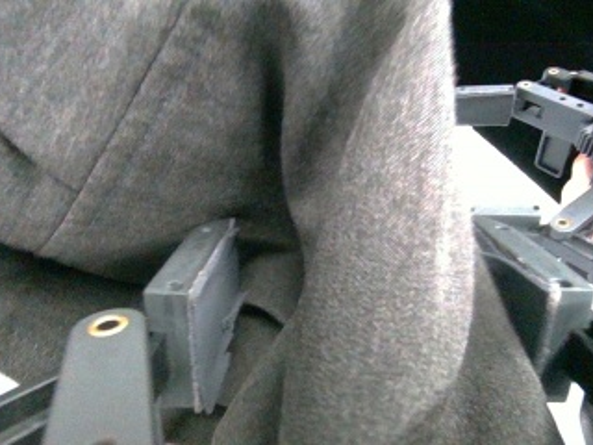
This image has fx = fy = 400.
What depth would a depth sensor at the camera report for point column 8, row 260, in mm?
approx. 108 millimetres
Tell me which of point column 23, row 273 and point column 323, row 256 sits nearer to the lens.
point column 323, row 256
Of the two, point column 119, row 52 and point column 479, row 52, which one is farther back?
point column 479, row 52
